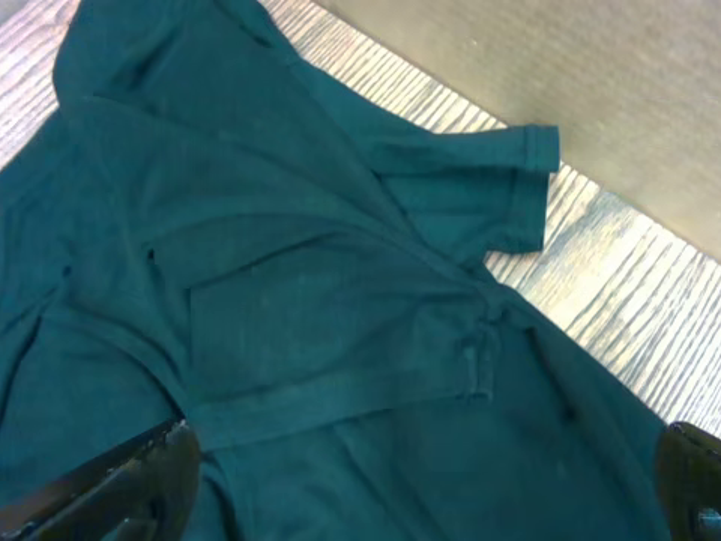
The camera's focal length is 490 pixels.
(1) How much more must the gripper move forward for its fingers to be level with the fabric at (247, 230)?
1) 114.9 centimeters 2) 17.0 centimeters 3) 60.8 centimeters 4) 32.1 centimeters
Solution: 2
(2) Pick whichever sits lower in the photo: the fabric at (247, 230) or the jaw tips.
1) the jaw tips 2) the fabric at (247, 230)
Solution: 1
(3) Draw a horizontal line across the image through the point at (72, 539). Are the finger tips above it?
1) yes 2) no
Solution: 1
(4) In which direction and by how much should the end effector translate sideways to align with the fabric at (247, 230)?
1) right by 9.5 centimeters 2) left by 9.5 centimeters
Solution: 2
